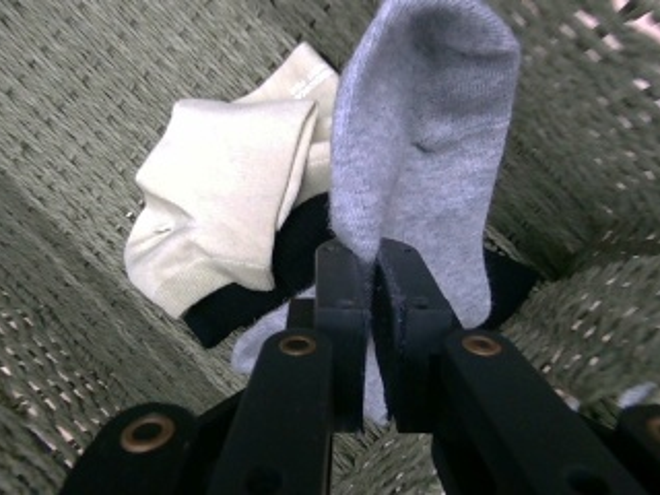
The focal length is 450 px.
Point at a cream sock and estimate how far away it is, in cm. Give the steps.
Pixel: (227, 194)
Endpoints: (159, 307), (308, 47)
Apparent size = sqrt((308 - 159)^2 + (307 - 47)^2) = 300 px
Real size: about 14.7 cm
Depth = focal length * real size / apparent size = 450 * 14.7 / 300 = 22.1 cm
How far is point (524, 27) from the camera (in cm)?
16.3
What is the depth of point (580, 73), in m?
0.16
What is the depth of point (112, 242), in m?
0.25
